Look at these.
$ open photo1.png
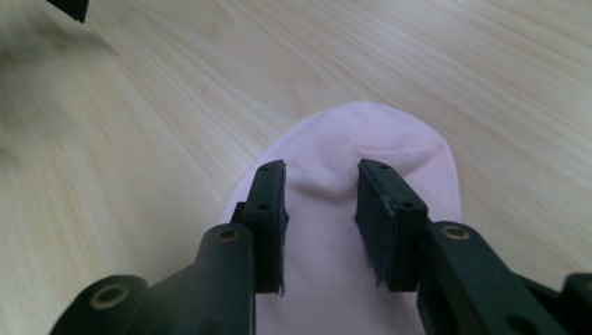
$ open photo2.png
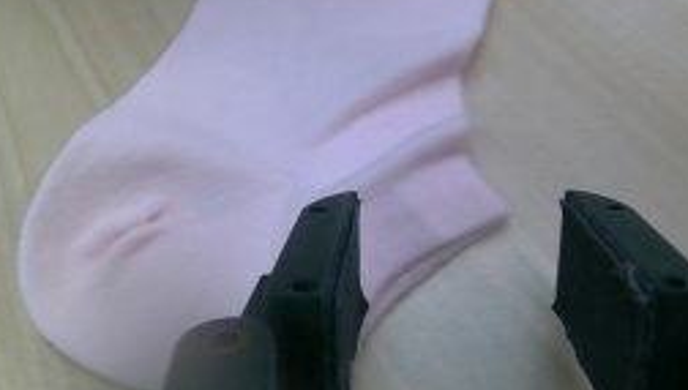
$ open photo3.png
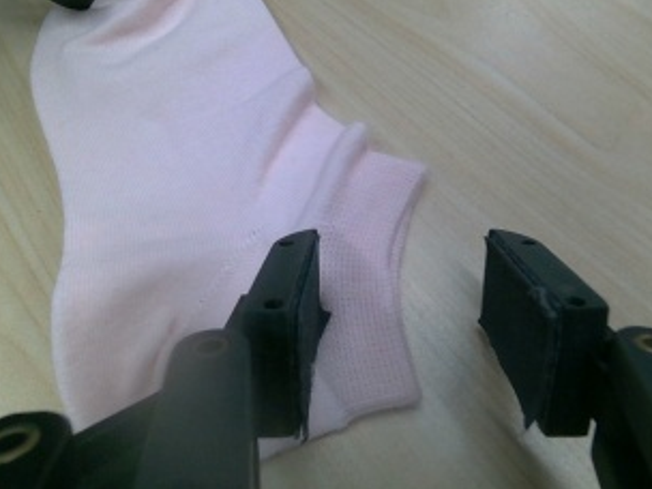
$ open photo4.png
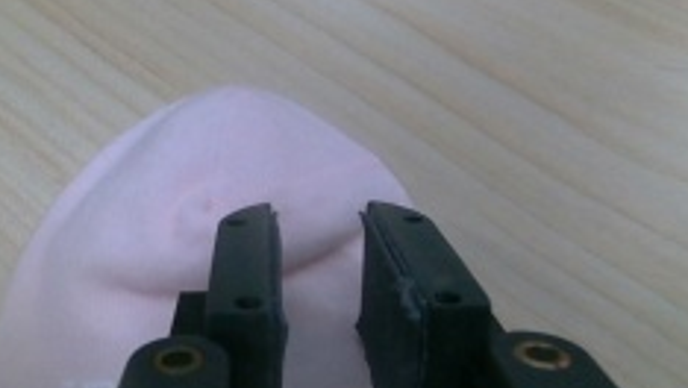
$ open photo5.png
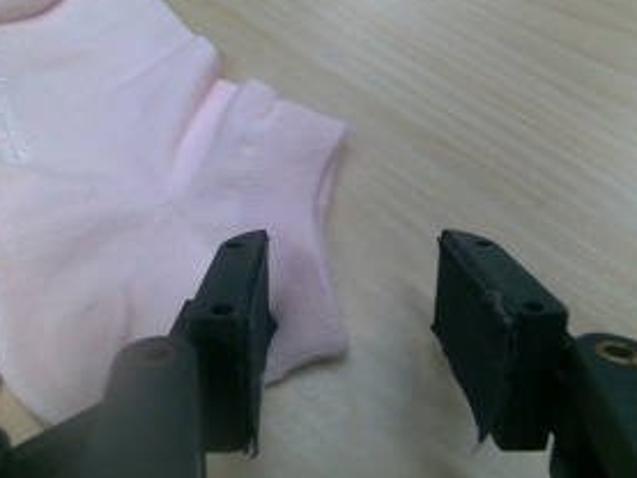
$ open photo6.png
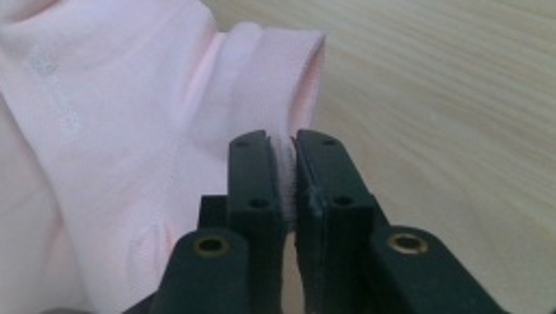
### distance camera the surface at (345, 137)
roughly 180 millimetres

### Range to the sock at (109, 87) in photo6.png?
roughly 165 millimetres

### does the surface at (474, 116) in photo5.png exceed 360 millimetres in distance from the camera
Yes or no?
no

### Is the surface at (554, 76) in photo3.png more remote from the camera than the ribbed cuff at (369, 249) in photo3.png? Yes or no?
yes

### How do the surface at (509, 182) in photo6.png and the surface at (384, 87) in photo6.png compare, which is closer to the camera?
the surface at (509, 182) in photo6.png

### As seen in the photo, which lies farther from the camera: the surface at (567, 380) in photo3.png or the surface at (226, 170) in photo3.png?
the surface at (226, 170) in photo3.png

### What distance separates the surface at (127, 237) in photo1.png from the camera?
roughly 114 millimetres

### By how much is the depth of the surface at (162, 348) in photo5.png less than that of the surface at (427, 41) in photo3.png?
88 millimetres

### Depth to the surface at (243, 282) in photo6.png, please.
roughly 63 millimetres

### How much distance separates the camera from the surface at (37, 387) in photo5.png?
roughly 105 millimetres

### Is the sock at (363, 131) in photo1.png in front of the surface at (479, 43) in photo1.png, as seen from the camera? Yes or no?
yes

